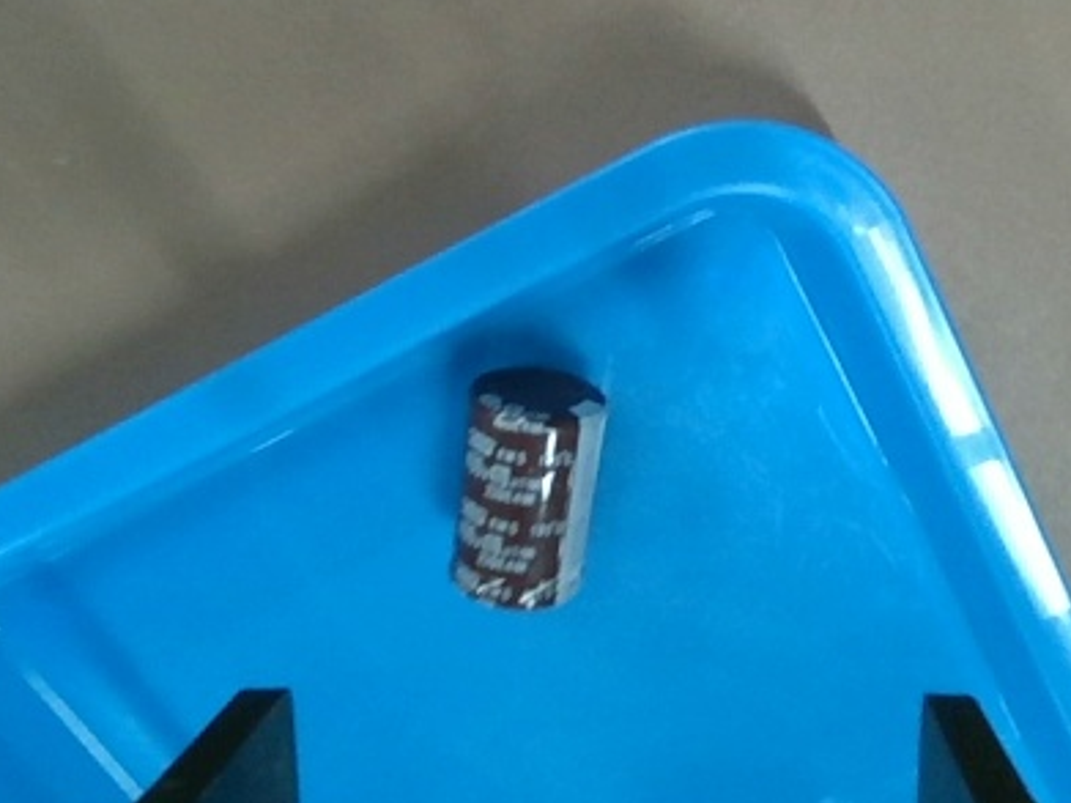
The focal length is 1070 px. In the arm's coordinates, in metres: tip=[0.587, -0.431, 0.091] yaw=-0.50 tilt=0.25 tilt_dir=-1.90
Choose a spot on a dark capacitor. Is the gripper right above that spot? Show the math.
Dark capacitor: at (524, 483)
Where the gripper would land: (612, 487)
Offset right in the picture ≈ -0.018 m
Offset up in the picture ≈ 0.015 m
Picture right, in the arm's axes = (cos(yaw), sin(yaw)) = (cos(-0.50), sin(-0.50)) = (0.878, -0.479)
Picture up, in the arm's axes = (-sin(yaw), cos(yaw)) = (0.479, 0.878)
Move = offset right * picture right + offset up * picture up = -0.018 * (0.878, -0.479) + 0.015 * (0.479, 0.878) = (-0.009, 0.022) m
Goal = tip + move = (0.587, -0.431) + (-0.009, 0.022) = (0.578, -0.409) m
Distance to move = sqrt((-0.009)^2 + 0.022^2) = 0.024 m
Lined up (within 0.02 m)? 0.024 >= 0.02, so no
